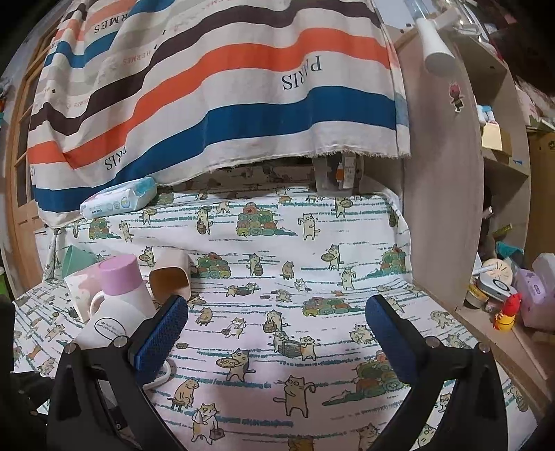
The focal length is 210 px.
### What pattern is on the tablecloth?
It is white with a repeated print of small cartoon cat-like animals and green and brown patches.

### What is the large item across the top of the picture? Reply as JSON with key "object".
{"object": "hanging cloth"}

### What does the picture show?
A table with a patterned cloth holds cups and other items at the left, with a large cloth hanging above it, cluttered shelves at the right and black gripper fingers in front.

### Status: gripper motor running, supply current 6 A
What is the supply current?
The supply current is 6 A.

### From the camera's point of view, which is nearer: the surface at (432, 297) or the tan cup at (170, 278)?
The surface at (432, 297).

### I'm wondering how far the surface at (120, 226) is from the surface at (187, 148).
230 millimeters.

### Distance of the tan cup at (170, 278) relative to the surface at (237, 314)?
165 millimeters.

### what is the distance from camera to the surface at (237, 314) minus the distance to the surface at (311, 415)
162 millimeters.

